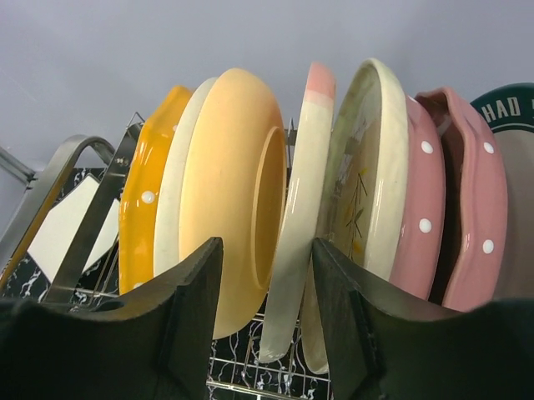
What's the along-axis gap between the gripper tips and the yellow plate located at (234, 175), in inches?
1.6
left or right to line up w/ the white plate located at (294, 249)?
right
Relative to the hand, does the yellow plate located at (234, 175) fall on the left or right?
left
